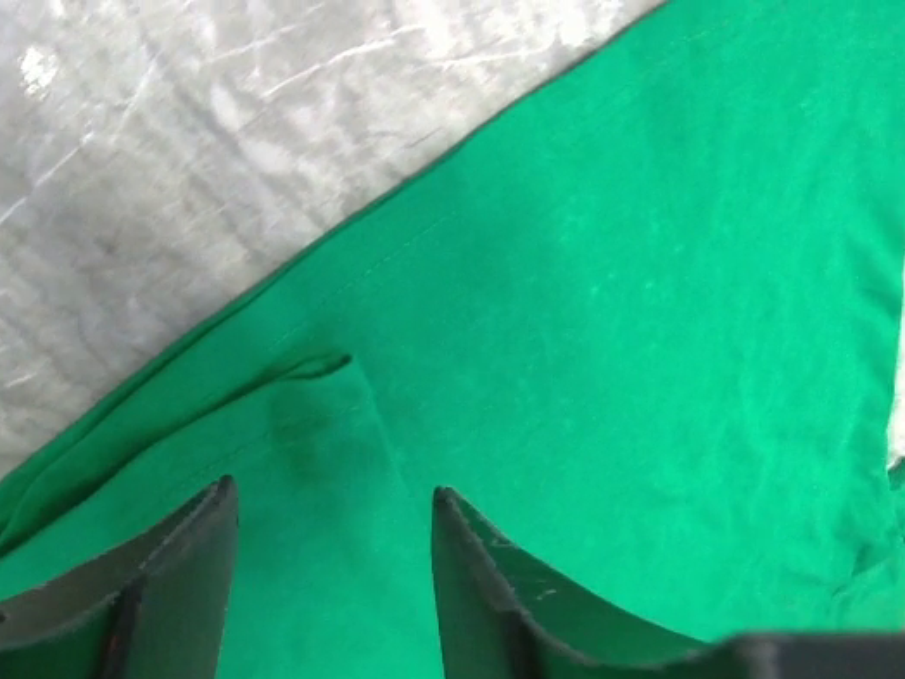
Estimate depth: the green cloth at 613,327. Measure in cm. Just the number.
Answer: 23.8
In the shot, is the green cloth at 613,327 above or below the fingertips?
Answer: above
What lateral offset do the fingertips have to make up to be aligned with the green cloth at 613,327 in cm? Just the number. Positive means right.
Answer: 9.4
